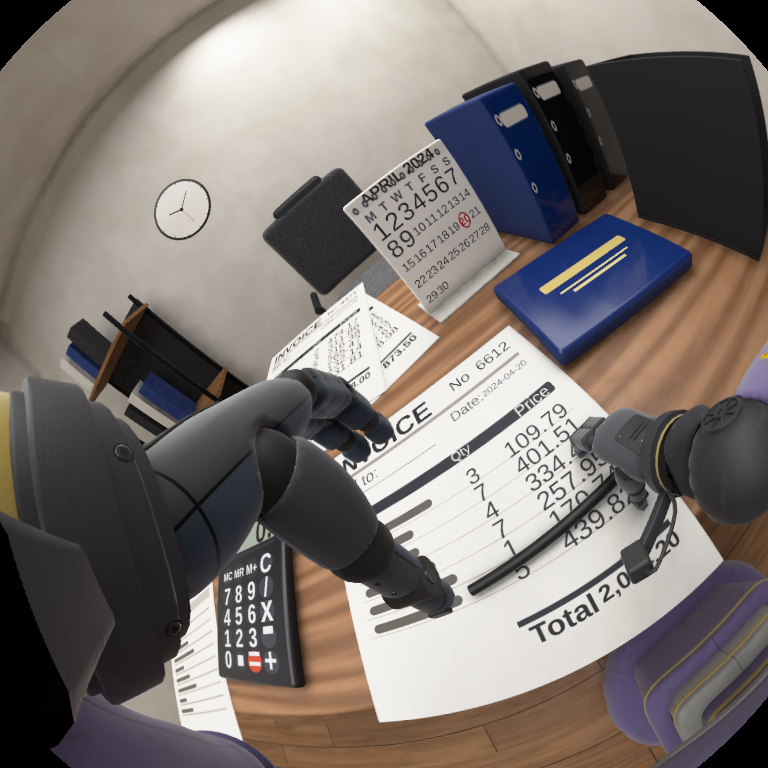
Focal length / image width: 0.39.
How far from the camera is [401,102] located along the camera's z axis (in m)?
1.43

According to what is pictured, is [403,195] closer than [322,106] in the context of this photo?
Yes

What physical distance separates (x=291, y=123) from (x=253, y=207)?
637 mm

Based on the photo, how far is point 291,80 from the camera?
115.5 cm

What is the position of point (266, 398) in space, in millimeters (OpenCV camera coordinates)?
(-34, 4, 83)

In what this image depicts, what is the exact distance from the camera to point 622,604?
0.574 feet

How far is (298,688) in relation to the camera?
0.30 meters

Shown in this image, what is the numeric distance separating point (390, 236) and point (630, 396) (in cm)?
50.7

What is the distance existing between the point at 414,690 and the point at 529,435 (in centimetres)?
38.1

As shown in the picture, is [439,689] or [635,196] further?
[635,196]

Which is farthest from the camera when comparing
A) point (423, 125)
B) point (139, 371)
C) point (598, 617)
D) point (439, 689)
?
point (139, 371)

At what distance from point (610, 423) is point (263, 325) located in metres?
2.19

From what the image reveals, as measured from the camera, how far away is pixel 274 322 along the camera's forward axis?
2.07 metres

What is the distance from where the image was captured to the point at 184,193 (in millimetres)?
1328

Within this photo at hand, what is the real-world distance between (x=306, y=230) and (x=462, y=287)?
46.38 inches

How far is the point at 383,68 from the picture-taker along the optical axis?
124.1 centimetres

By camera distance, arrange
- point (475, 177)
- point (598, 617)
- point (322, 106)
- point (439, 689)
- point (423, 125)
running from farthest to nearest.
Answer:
1. point (423, 125)
2. point (322, 106)
3. point (475, 177)
4. point (439, 689)
5. point (598, 617)

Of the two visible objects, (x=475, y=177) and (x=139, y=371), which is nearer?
(x=475, y=177)

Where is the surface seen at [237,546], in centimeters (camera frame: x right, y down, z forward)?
(-3.1, 3.4, 5.1)

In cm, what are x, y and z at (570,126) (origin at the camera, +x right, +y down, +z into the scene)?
(41.2, -56.9, 39.0)

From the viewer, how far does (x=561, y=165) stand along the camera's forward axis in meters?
0.46

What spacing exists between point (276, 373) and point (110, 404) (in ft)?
7.15

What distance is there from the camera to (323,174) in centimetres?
161.5
